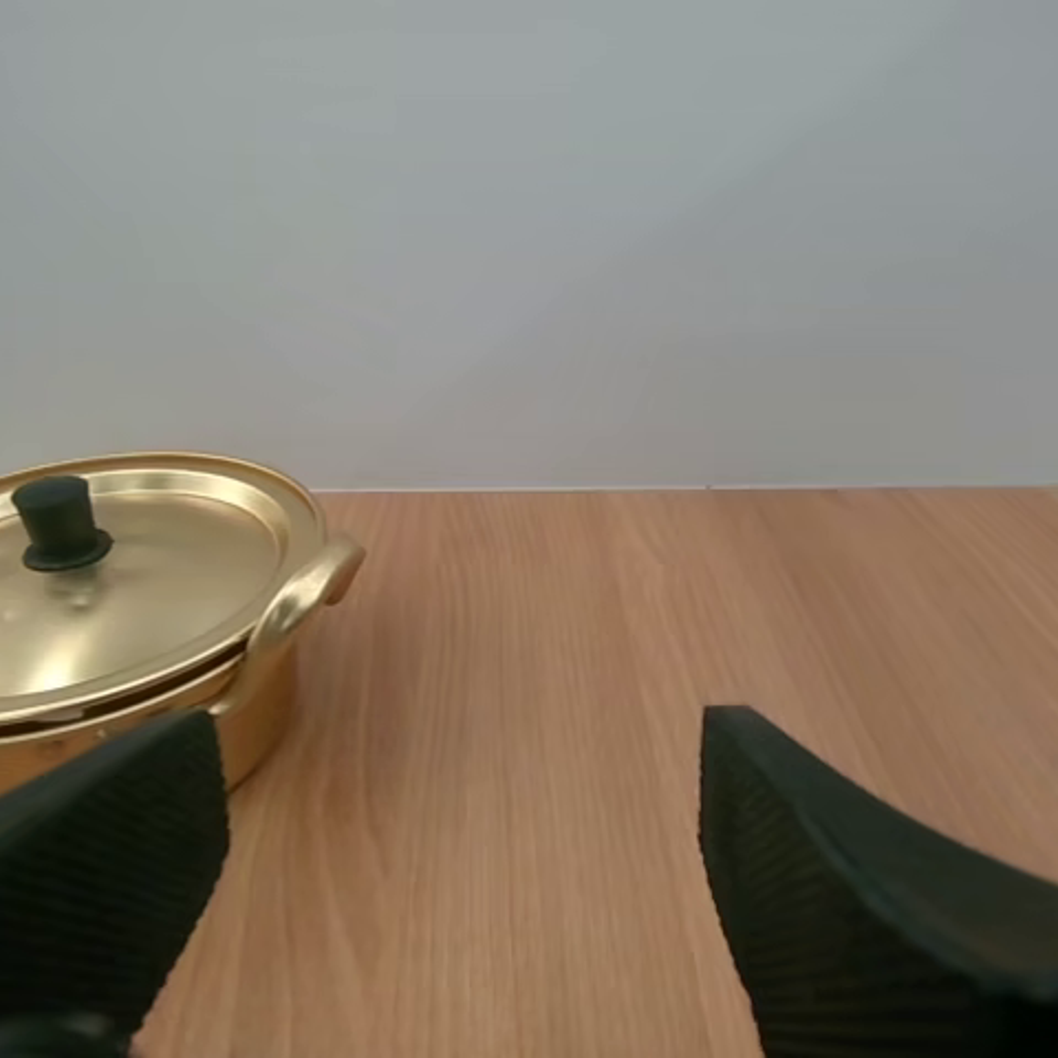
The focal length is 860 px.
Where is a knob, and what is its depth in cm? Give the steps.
Position in the image: (60, 523)
Endpoints: (53, 476), (70, 569)
Span in pixels = √((70 - 53)² + (569 - 476)²) = 95 px
True span ≈ 3.3 cm
Distance from the camera = focal length × true span / span in pixels = 860 × 3.3 / 95 = 29.9 cm
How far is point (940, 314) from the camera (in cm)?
46.2
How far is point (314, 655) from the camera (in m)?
0.38
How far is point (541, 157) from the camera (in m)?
0.42
